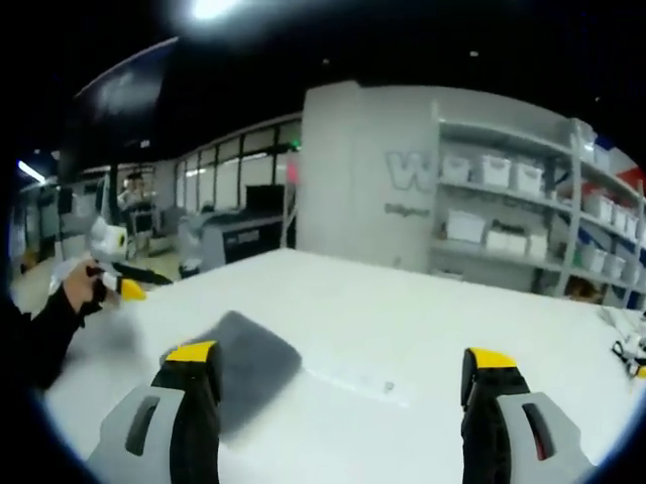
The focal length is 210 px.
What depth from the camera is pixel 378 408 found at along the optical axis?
9.52 inches

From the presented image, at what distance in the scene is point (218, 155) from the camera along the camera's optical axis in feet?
13.155

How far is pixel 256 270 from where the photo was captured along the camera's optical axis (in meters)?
0.747

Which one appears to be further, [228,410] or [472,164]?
[472,164]

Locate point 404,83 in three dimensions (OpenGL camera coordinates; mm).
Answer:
(813, 2053, -1926)

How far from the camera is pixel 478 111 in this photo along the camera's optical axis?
167.7 cm

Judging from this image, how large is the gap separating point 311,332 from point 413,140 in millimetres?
2402

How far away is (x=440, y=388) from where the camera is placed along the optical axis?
267mm

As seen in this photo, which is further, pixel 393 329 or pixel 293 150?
pixel 293 150

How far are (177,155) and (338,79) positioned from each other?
483.9cm

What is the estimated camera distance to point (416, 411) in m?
0.229

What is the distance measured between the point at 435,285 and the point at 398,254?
1.813 meters

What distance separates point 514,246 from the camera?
5.137 ft

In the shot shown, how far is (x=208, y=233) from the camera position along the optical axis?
193.9cm

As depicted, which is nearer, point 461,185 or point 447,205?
point 461,185

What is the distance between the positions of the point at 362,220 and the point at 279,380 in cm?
238.9

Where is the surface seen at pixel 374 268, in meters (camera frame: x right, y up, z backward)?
(0.150, -0.072, -0.849)

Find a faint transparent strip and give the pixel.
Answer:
(358, 381)
